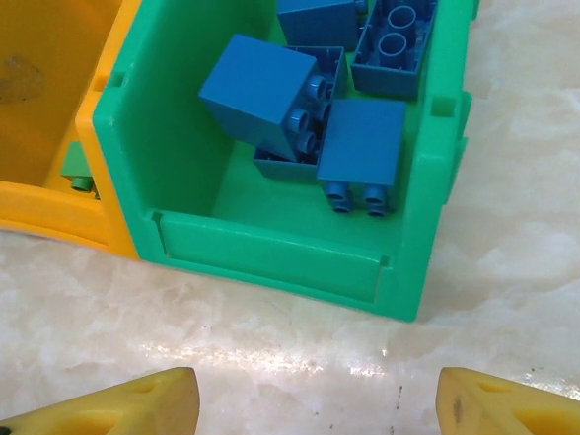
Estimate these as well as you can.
In a straight line, how far is the yellow-orange bin at <53, 41> from the fingertips?
a: 0.257 m
b: 0.462 m
c: 1.494 m
d: 0.831 m
a
Compared with the jaws, is the blue lego at <387, 63> on the left or the right?
a: left
b: right
b
Please report the left/right offset of the green open-top plastic bin at <253, 229> from the gripper.
a: right 0.024 m
b: left 0.024 m
b
How far is it, along the gripper's heading, from the fingertips to the blue lego at <387, 63>?
a: 0.132 m
b: 0.612 m
c: 1.315 m
d: 0.285 m
a
what is distance of the green open-top plastic bin at <253, 229> to the camera
a: 0.149 m
b: 0.266 m
c: 0.083 m
d: 0.475 m
a
